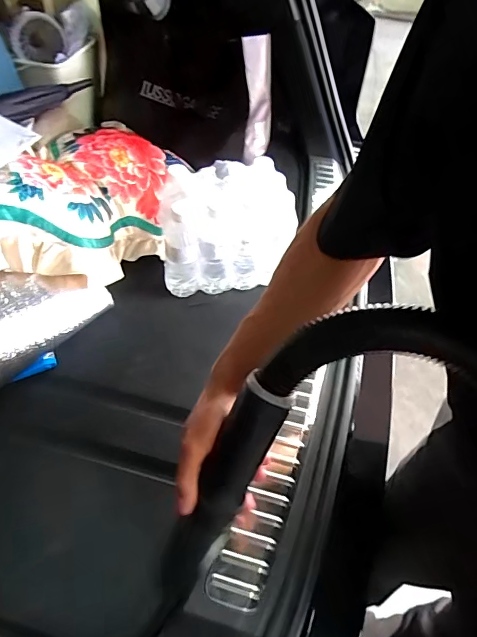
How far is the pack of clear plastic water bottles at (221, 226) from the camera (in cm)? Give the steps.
Edges: (218, 161), (218, 295)
True size ≈ 23.7 cm
Size in the image = 295 - 161 = 134 px
Focal length ≈ 420 px
Distance = focal length * true size / size in the image = 420 * 23.7 / 134 = 74.3 cm
